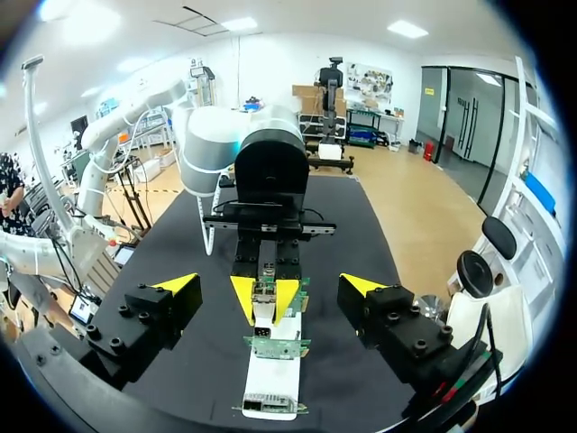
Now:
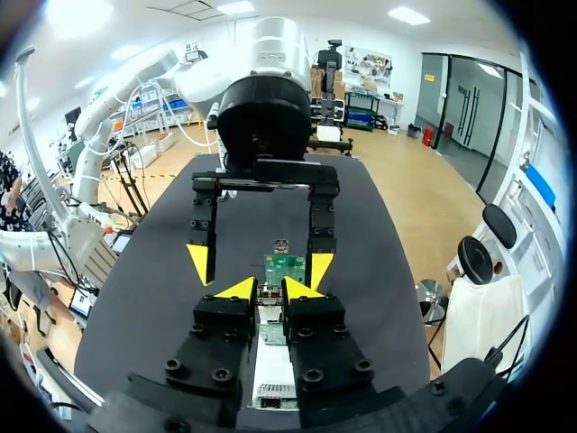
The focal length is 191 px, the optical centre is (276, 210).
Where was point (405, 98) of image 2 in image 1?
[405, 114]
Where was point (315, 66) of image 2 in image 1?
[316, 83]
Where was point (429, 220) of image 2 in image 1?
[430, 236]
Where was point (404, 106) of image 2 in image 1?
[405, 122]
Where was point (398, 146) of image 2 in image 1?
[400, 162]
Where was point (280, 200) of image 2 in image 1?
hidden
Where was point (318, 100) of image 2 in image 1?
[320, 118]
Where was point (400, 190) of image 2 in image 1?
[401, 207]
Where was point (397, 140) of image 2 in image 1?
[398, 156]
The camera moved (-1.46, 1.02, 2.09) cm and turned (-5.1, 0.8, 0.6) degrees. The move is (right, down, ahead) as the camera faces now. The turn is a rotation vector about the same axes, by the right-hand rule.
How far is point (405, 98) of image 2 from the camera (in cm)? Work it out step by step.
Same point in image 1: (405, 114)
Lens distortion: too large to triangulate
Depth by eye ≈ 295.6 cm
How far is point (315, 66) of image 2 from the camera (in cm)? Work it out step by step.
Same point in image 1: (316, 83)
Lens distortion: too large to triangulate
Depth by eye ≈ 252.8 cm
